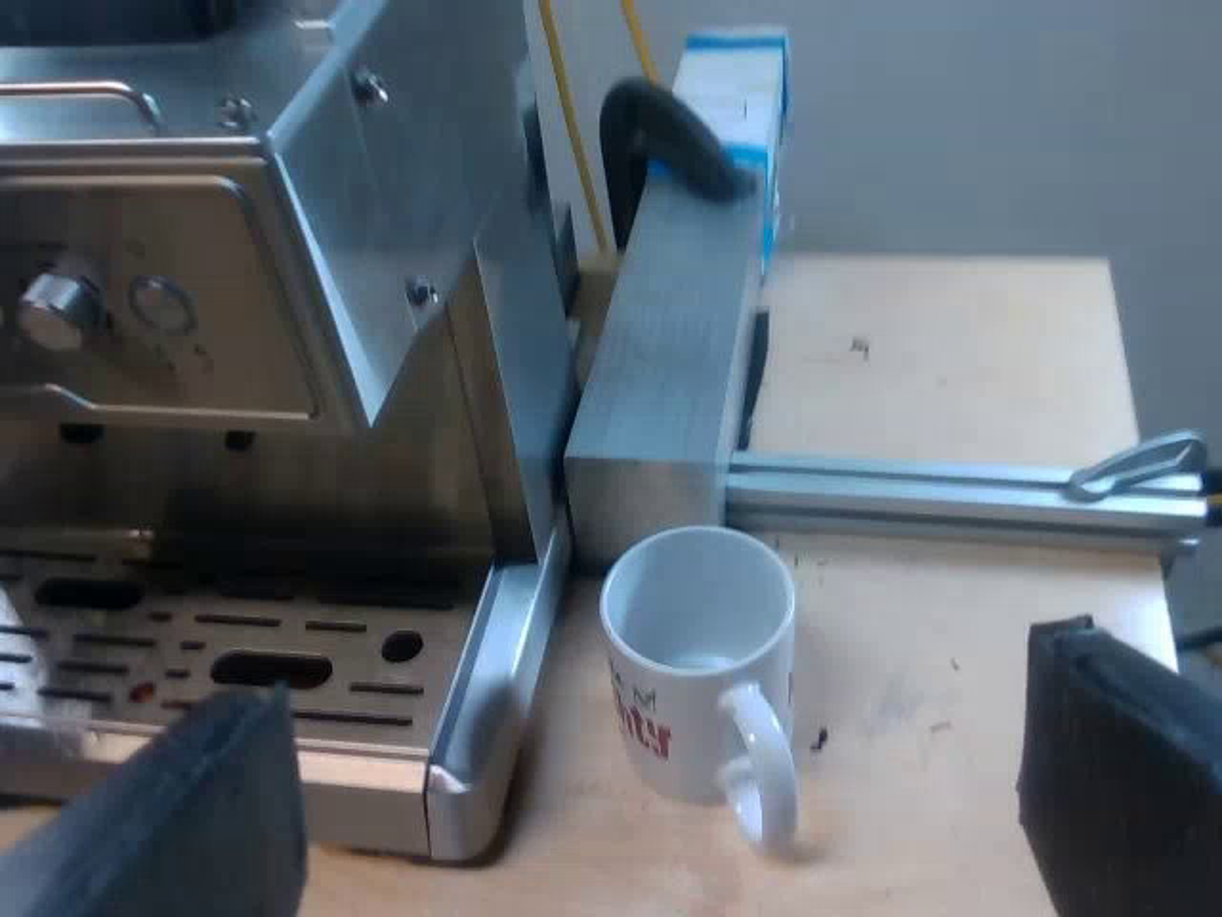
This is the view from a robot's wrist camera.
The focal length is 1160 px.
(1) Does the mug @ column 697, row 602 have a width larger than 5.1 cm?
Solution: yes
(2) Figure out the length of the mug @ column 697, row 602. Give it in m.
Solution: 0.120 m
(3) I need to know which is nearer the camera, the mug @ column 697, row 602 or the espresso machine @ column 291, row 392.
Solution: the espresso machine
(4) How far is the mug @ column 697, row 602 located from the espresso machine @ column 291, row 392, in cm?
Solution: 23.7 cm
